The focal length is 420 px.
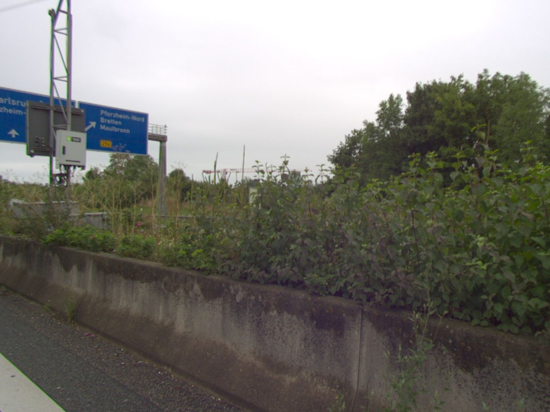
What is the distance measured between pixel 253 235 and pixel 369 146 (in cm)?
3270

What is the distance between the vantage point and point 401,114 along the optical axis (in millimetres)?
34918

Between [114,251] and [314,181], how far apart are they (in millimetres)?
3760

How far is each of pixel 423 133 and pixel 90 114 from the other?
2977 cm

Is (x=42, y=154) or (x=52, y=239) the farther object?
(x=42, y=154)

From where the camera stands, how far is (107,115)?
4097cm

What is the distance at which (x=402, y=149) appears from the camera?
3524cm

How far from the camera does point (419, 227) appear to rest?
2.38 m

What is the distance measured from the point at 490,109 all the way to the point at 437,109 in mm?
4020

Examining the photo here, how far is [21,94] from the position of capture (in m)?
36.1

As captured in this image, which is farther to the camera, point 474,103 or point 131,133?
point 131,133

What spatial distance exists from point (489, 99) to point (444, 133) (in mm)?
4094

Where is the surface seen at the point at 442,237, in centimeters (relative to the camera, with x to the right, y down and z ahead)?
(118, 22, 287)

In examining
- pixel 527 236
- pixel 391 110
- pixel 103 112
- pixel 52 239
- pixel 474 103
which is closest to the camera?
pixel 527 236

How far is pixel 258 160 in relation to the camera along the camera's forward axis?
141 inches

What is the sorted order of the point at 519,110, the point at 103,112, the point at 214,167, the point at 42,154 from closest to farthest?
the point at 214,167, the point at 42,154, the point at 519,110, the point at 103,112

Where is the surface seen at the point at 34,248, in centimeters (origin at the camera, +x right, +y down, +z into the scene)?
(-365, 62, 679)

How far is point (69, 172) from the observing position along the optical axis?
7651 mm

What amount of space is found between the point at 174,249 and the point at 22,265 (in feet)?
9.53

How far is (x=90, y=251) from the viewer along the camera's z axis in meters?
5.52

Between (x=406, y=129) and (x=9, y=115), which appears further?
(x=9, y=115)

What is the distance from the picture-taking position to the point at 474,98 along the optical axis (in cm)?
3061

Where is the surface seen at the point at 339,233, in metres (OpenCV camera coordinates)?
(0.51, 0.21, 3.28)
